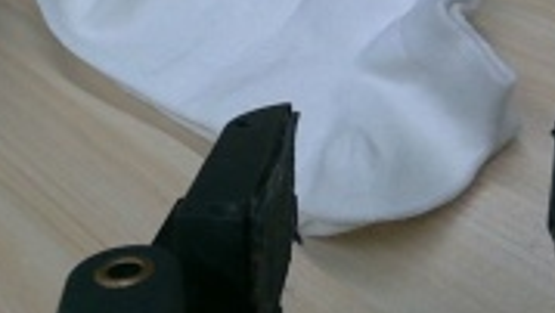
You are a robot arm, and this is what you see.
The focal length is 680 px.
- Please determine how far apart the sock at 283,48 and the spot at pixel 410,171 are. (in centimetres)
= 6.0
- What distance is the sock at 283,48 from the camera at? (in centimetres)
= 20.7
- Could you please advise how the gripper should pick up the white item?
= Please pinch a loose fold of the fabric gently and lift it slowly.
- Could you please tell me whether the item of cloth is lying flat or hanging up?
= Lying flat
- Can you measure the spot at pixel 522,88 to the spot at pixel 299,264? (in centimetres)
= 8.0
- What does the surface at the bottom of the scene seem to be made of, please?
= Light wood or wood-effect material
